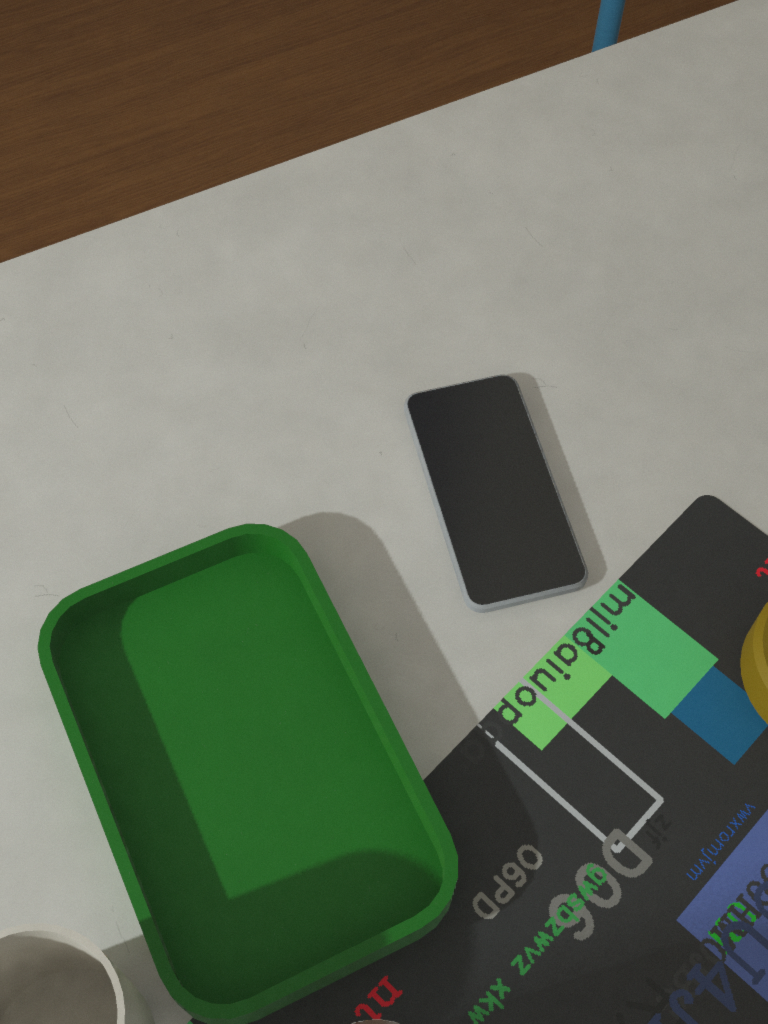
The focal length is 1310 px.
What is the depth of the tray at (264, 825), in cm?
68.9
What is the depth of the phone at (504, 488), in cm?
78.0
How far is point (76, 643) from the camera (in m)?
0.716
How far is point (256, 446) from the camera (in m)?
0.783
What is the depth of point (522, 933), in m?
0.646
